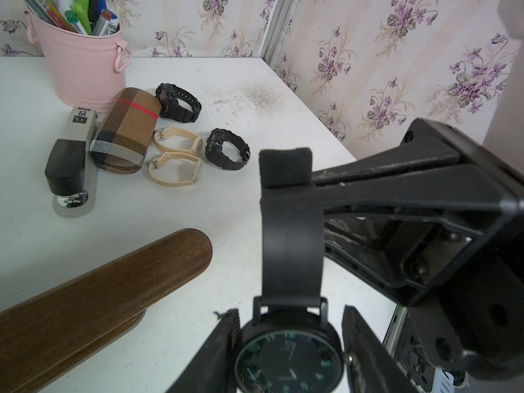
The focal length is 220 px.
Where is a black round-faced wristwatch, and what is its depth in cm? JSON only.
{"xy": [289, 359], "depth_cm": 7.6}
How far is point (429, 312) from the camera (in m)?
0.097
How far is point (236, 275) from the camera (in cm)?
32.0
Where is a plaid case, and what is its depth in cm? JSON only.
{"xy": [121, 141], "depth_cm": 31.1}
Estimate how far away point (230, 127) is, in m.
0.481
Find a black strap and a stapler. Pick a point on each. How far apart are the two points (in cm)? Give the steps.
Black strap: at (291, 208), depth ~ 7.4 cm
Stapler: at (71, 171), depth ~ 24.0 cm
Offset across the image ~ 24.4 cm
Depth offset = 24.0 - 7.4 = 16.6 cm
Straight-line distance = sqrt(offset across the image**2 + depth offset**2) = sqrt(24.4**2 + 16.6**2) = 29.5 cm
